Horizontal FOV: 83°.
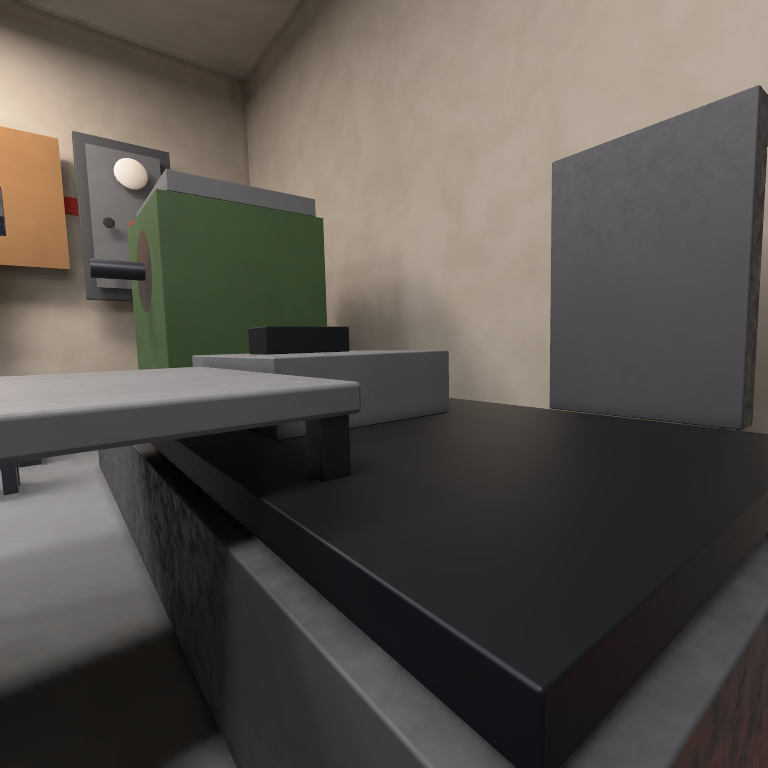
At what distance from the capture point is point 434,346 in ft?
8.865

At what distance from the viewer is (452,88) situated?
243.1 centimetres

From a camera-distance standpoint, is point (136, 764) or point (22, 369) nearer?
point (136, 764)

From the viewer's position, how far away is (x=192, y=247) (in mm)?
2145

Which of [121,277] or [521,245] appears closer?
[521,245]

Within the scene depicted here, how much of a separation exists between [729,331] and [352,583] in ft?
3.891

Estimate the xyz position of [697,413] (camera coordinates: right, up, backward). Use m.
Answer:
(0.868, -0.082, -1.200)

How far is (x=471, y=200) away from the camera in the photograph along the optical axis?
2.386m

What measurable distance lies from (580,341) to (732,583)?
98.0cm

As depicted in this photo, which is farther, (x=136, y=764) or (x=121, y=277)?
(x=121, y=277)

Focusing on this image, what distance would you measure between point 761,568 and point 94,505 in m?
2.473

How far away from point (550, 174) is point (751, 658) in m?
2.029

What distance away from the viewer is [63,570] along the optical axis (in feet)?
4.891

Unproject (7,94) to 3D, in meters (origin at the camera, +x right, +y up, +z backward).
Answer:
(-3.074, 2.363, -3.540)

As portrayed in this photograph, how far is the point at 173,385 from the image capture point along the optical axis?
2.703 feet

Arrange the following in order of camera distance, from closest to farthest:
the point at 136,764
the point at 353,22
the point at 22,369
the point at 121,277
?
the point at 136,764 → the point at 121,277 → the point at 353,22 → the point at 22,369

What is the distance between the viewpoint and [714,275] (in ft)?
3.760

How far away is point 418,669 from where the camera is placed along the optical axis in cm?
41.8

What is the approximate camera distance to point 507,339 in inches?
89.39

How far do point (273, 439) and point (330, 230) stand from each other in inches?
109.18

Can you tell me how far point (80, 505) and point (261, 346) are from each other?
1.385 m

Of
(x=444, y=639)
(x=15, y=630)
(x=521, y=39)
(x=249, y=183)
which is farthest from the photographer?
(x=249, y=183)

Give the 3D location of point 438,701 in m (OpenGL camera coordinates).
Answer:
(0.050, -0.293, -0.399)
